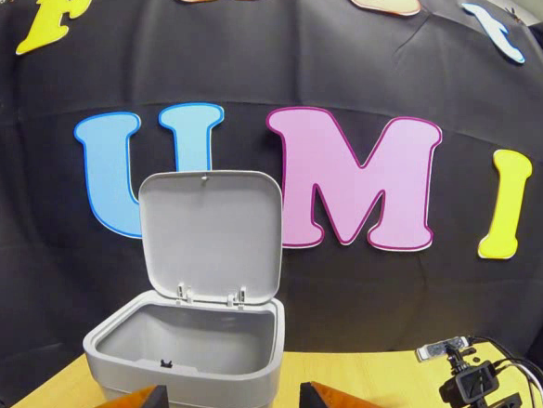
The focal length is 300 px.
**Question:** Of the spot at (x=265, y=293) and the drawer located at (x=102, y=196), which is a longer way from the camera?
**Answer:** Not visible.

**Question:** Which has the larger depth value, the spot at (x=172, y=284) or the spot at (x=322, y=396)?
**Answer:** The spot at (x=172, y=284).

**Question:** Please tell me the depth of the spot at (x=414, y=341) as seen from the camera. Answer in centimetres. Roughly is fine. Write numbers in words.
**Answer:** Sixty-five centimetres.

**Question:** Give me the depth of the garbage bin located at (x=199, y=389). Answer in centimetres. Roughly is fine. Write numbers in words.
**Answer:** Twenty centimetres.

